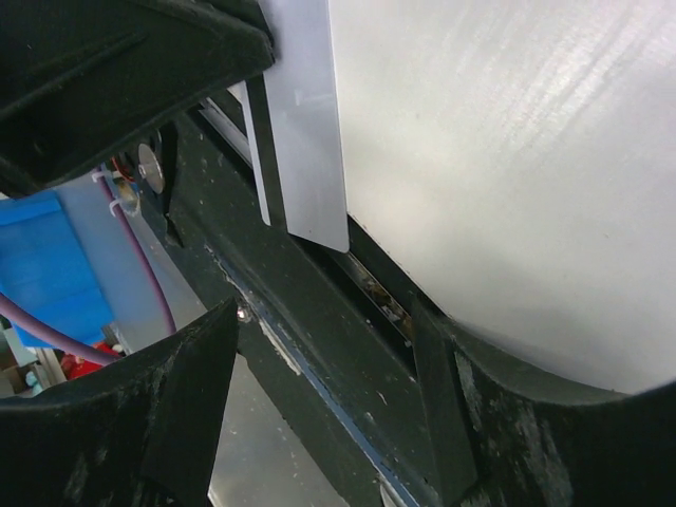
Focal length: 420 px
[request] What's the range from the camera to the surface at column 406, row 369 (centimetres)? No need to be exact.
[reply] 15
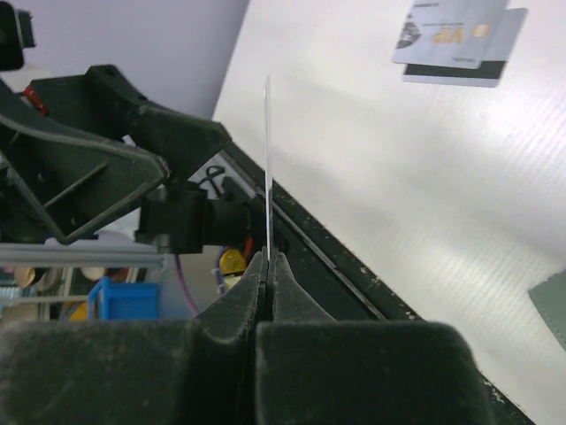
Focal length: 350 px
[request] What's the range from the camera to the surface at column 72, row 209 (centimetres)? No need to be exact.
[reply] 20
